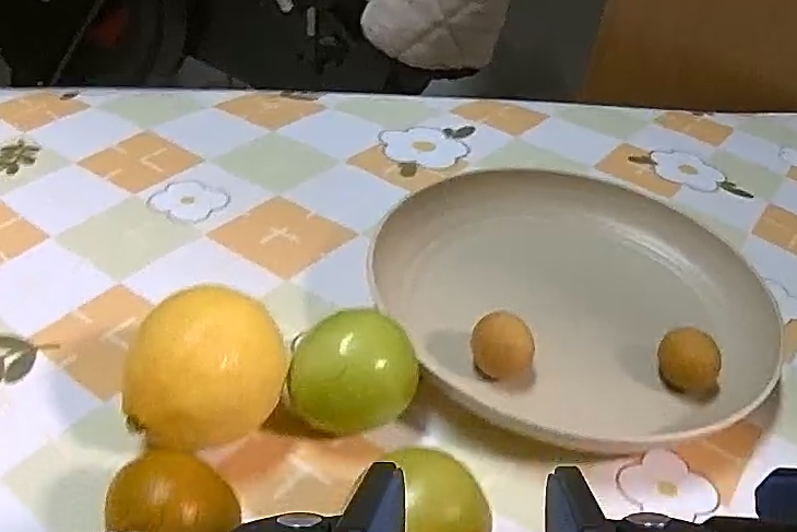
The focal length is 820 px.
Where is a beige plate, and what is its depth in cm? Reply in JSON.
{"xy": [601, 264], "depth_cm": 42.4}
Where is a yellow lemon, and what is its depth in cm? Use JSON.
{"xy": [206, 363], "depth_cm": 26.5}
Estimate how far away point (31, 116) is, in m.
0.47
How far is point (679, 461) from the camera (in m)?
0.33
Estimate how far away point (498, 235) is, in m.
0.43
